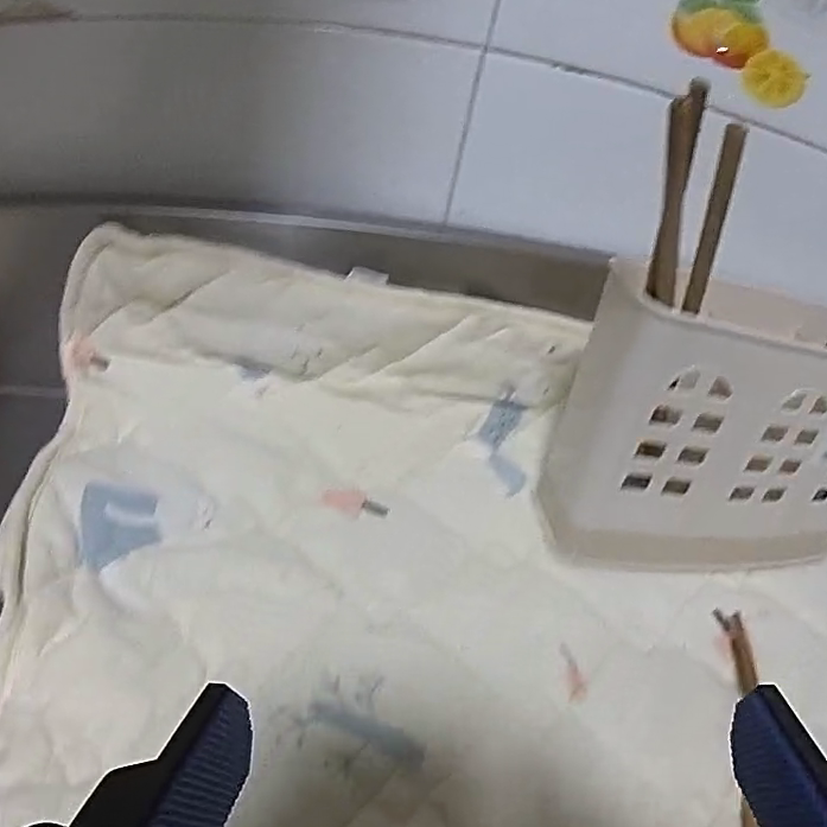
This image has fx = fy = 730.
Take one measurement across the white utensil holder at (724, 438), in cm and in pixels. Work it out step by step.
Real size ≈ 15.4 cm
Edge pixels: (694, 567), (754, 288)
Apparent size = √((754 − 694)² + (567 − 288)²) = 285 px
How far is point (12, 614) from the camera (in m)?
0.239
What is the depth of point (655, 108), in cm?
38.0
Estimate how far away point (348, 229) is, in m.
0.375
